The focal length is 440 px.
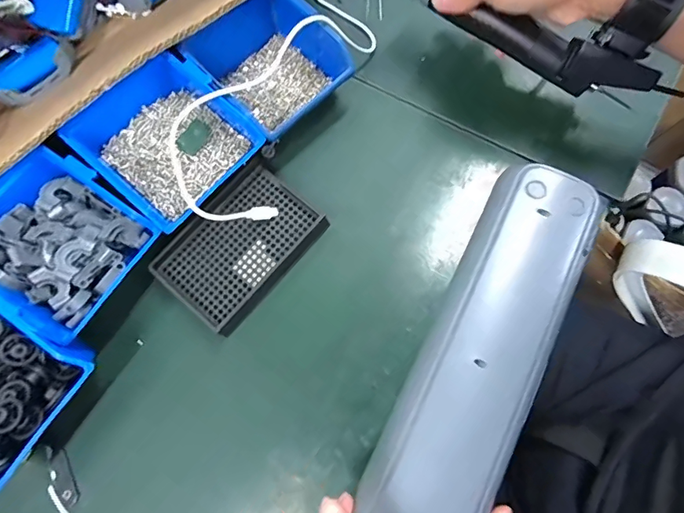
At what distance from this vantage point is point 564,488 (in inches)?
16.32

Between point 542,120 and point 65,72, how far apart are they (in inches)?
17.67

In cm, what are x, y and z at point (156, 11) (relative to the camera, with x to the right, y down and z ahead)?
(-18.1, -24.1, 45.3)

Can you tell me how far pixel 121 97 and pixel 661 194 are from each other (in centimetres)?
91.4

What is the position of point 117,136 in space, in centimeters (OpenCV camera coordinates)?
(-20.6, -11.1, 43.0)

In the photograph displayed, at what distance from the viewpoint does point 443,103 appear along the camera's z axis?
0.430 metres

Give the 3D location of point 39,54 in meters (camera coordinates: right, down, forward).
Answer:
(-0.275, -0.185, 0.432)

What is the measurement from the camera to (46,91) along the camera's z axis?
0.428 m

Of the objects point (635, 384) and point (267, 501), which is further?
point (635, 384)

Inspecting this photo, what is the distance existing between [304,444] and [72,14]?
1.472 feet

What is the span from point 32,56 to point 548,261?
0.484 m

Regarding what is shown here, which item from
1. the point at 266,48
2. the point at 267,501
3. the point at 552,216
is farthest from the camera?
the point at 266,48

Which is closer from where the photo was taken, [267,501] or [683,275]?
[267,501]

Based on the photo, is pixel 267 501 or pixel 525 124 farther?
pixel 525 124

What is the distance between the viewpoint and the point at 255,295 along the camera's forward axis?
39.4cm

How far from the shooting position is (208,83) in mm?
388

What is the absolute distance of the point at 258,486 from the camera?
0.372 metres

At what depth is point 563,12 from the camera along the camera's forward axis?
325 mm

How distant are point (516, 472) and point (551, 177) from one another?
1.015 ft

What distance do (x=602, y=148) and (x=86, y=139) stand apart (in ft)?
1.581

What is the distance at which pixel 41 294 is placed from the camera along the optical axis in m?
0.393

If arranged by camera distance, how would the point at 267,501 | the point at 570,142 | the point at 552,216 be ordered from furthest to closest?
1. the point at 570,142
2. the point at 267,501
3. the point at 552,216

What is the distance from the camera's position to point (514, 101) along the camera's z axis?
0.431 meters
